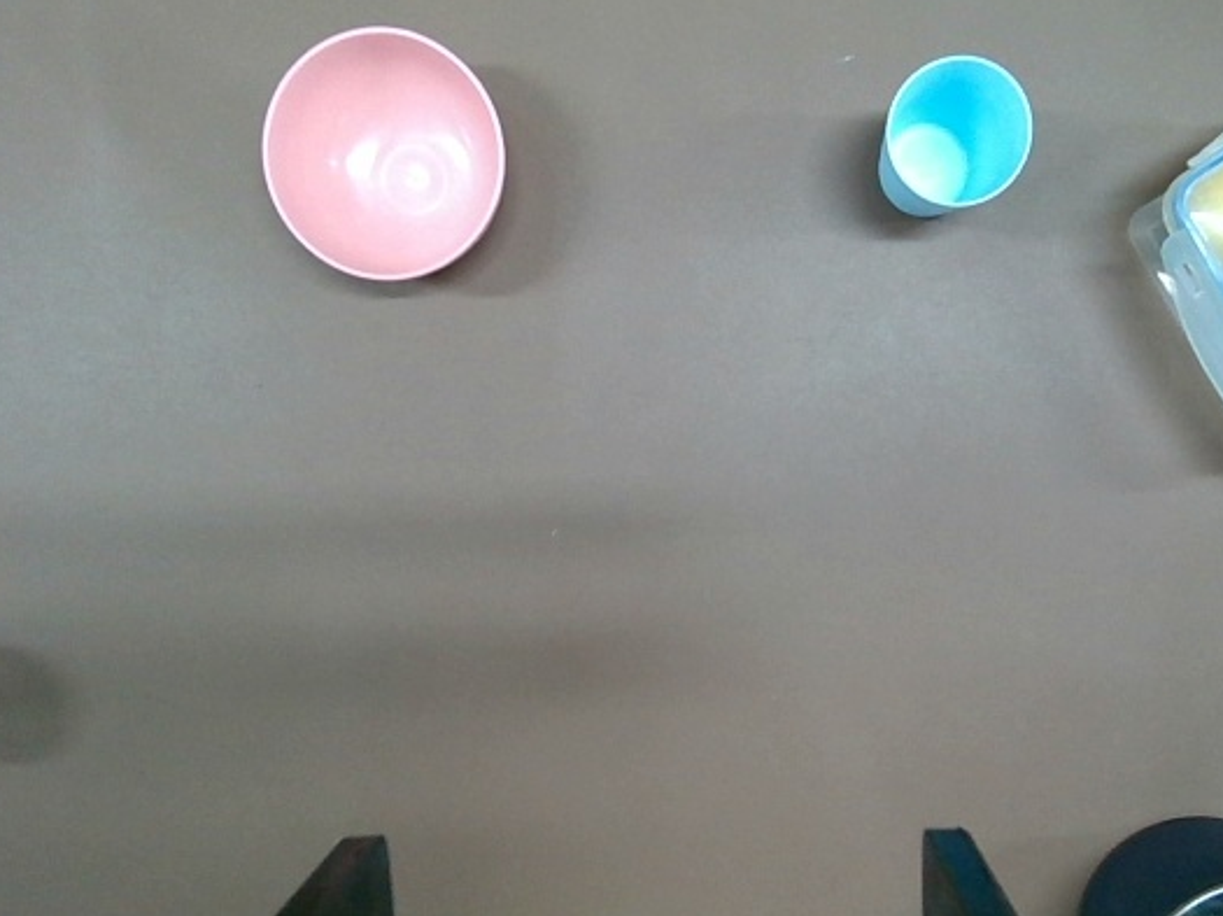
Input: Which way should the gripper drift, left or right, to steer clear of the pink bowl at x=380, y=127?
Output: right
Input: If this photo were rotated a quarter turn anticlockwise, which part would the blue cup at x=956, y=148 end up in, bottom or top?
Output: top
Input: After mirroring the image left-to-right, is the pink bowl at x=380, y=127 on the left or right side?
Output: right
